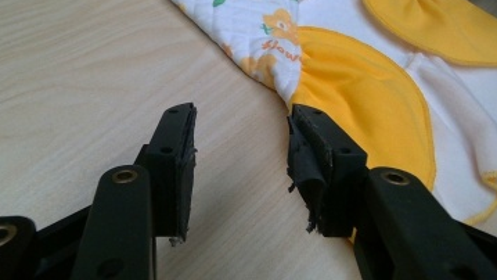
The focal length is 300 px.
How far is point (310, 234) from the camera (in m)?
0.129
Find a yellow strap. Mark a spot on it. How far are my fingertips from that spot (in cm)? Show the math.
Where the fingertips would meet: pixel (244, 119), depth ~ 11.2 cm
Yellow strap: pixel (355, 85), depth ~ 16.6 cm
Forward = object depth - fingertip depth = 16.6 - 11.2 = 5.4 cm
Right of the fingertips ~ 6.6 cm
Down from the fingertips ~ -1.8 cm
Straight-line distance = sqrt(forward**2 + right**2 + down**2) = sqrt(5.4**2 + 6.6**2 + (-1.8)**2) = 8.7 cm
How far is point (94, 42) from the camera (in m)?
0.165
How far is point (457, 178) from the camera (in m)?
0.159
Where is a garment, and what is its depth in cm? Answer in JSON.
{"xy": [373, 47], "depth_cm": 20.3}
